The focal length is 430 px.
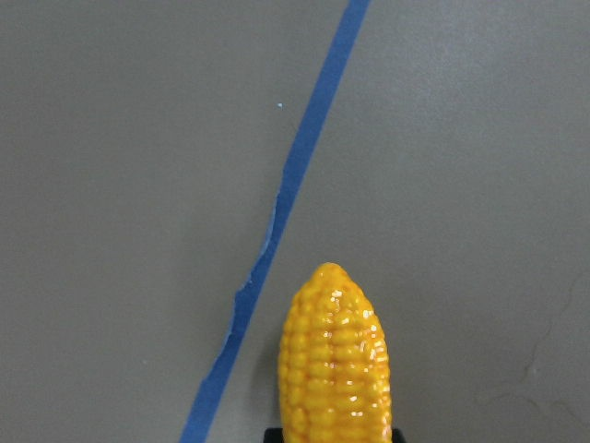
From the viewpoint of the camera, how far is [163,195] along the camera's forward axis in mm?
195

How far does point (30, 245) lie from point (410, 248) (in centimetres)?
17.1

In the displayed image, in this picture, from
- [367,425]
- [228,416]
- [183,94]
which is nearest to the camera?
[367,425]

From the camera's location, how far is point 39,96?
20.3cm

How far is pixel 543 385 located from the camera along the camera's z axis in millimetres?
181

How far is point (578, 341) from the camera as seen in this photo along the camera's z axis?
0.184m

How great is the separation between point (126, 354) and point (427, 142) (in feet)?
0.542

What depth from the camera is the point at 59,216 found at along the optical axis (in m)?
0.194

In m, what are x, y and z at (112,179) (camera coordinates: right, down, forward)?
(-0.084, -0.019, 0.197)

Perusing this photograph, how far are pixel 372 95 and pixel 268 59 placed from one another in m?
0.053

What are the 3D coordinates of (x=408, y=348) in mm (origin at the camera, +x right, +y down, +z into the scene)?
(49, 55, 183)

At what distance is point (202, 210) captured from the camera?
19.4 cm

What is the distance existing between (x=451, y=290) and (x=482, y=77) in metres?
0.103

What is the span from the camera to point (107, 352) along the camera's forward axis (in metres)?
0.184

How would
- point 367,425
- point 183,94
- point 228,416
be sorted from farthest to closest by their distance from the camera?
point 183,94
point 228,416
point 367,425

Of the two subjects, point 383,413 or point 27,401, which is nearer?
point 383,413

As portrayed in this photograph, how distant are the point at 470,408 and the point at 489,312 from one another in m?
0.041

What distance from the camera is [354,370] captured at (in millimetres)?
135

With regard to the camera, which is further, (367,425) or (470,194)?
(470,194)

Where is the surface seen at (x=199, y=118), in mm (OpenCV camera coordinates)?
(-45, -48, 201)

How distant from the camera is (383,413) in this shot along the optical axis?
13.4cm

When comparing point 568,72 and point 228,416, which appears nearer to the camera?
point 228,416
